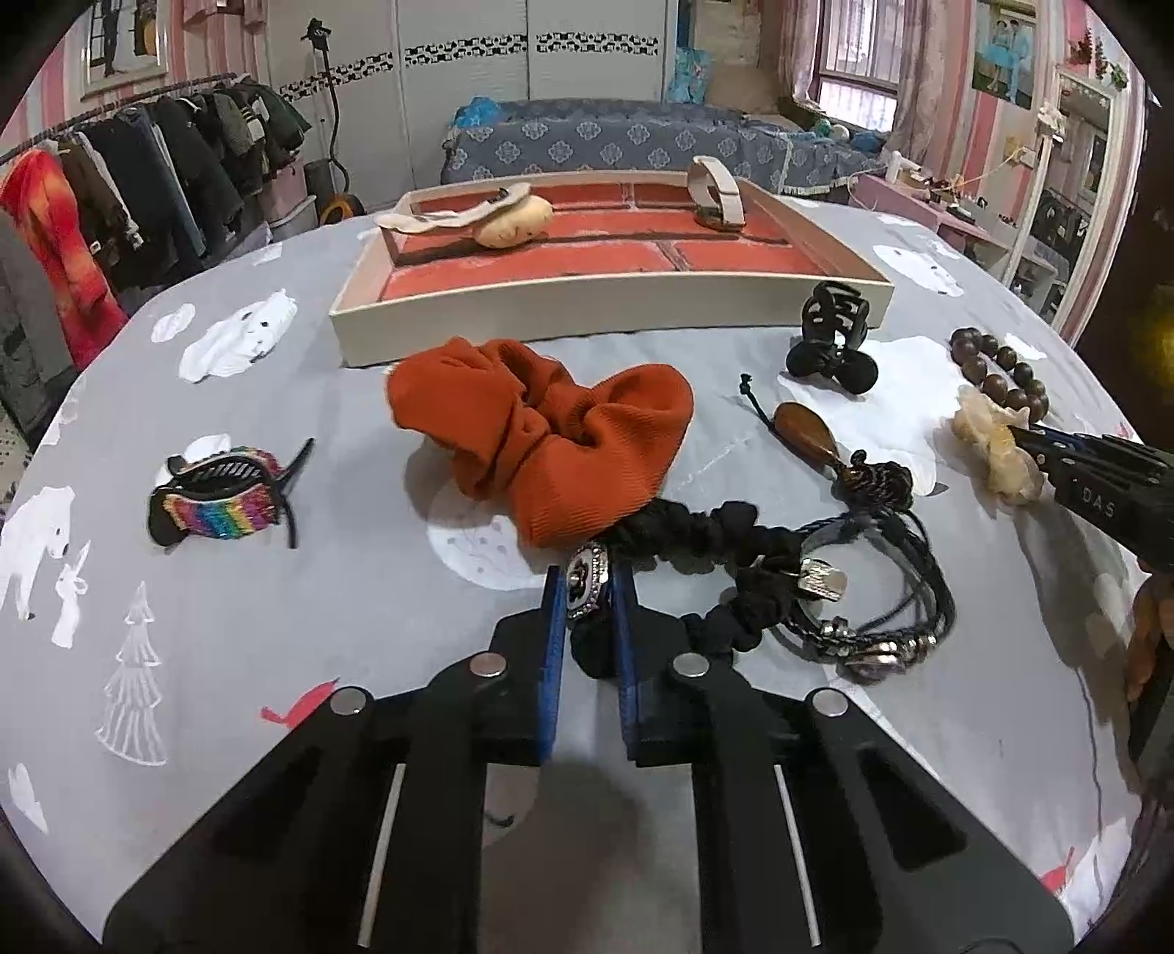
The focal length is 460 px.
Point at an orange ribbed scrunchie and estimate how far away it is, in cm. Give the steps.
Location: (544, 434)
Edge pixels: (394, 423), (670, 467)
Apparent size = √((670 - 394)² + (467 - 423)²) = 279 px
True size ≈ 8.2 cm
Distance from the camera = focal length · true size / apparent size = 460 · 8.2 / 279 = 13.5 cm
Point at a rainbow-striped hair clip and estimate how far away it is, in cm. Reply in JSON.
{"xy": [217, 500], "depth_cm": 13.5}
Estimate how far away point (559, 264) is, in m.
0.278
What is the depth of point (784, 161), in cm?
136.8
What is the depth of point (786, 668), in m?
0.116
